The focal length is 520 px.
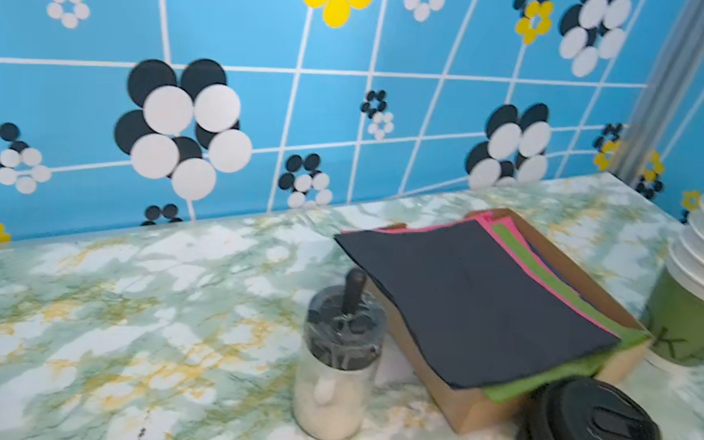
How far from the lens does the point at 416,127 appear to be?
0.744 metres

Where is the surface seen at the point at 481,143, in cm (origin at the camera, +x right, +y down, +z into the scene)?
(18.6, -10.7, 81.5)

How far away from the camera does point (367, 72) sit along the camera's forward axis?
664 millimetres

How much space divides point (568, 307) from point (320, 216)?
29.8cm

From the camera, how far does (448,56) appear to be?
703 mm

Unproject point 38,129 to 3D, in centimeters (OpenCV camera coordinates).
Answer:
(-33.8, -9.3, 51.9)

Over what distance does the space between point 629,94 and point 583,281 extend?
424 mm

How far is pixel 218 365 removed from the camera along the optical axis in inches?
18.68

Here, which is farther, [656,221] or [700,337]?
[656,221]

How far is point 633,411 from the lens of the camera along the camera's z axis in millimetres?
445

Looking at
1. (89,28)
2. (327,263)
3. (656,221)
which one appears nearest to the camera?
(89,28)

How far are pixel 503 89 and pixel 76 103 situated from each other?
0.564 m

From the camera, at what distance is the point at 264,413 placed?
447 millimetres

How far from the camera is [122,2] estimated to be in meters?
0.493

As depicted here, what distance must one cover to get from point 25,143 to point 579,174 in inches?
33.31

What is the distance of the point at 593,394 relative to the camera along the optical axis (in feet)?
1.478

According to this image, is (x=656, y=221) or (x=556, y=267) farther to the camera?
(x=656, y=221)

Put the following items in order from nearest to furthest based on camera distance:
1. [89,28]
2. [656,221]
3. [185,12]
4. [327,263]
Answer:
[89,28] → [185,12] → [327,263] → [656,221]

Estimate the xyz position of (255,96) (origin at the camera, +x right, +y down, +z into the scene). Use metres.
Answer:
(-0.117, -0.139, 0.614)

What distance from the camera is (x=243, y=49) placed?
0.576 m

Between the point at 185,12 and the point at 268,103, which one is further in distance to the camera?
the point at 268,103

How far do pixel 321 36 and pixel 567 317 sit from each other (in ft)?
1.250

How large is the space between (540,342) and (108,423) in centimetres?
37.6
